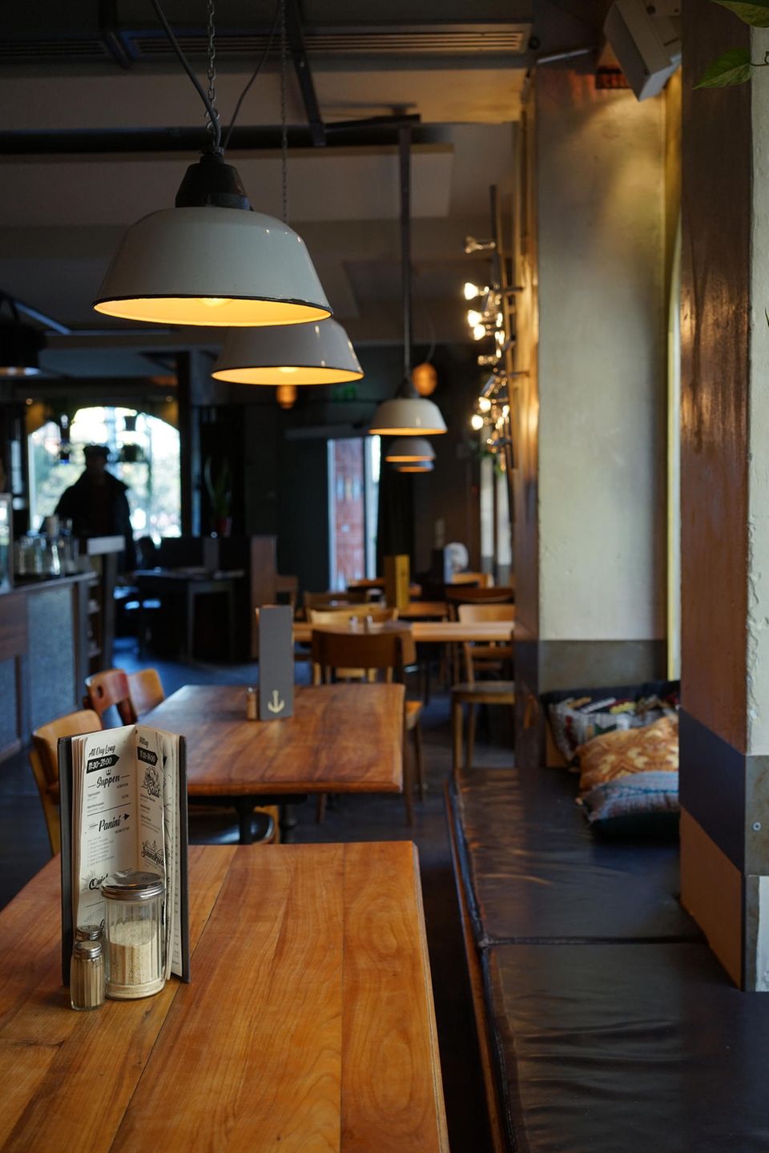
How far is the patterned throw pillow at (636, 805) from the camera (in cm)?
340.6
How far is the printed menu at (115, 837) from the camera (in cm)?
148.4
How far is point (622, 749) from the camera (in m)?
3.793
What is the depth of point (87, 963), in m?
1.422
